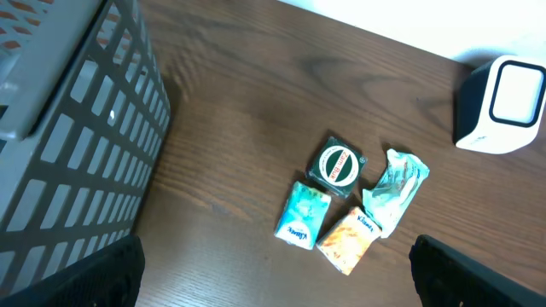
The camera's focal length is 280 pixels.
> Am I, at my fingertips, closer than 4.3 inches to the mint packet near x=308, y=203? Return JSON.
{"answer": false}
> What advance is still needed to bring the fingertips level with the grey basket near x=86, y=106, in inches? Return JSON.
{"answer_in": 3.4}
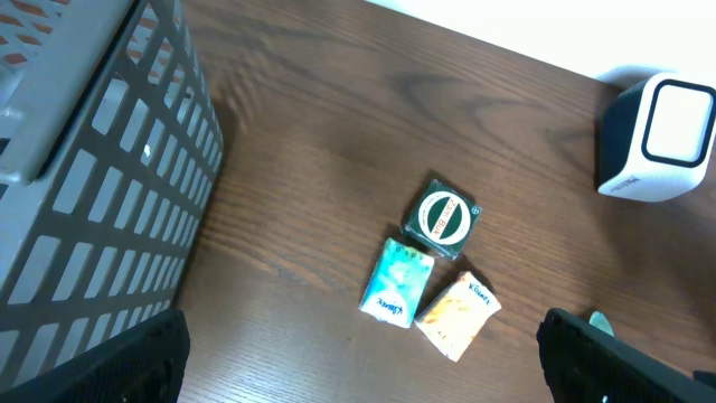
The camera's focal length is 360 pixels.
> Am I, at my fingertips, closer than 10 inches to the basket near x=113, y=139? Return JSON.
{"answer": true}
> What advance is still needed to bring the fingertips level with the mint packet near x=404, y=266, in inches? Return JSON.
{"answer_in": 8.7}
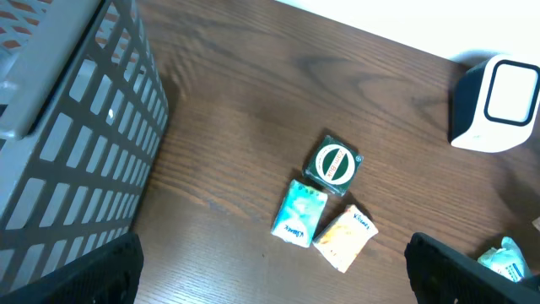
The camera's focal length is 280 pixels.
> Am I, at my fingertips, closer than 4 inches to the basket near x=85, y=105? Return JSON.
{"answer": false}
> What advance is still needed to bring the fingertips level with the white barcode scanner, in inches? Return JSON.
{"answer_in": 11.8}
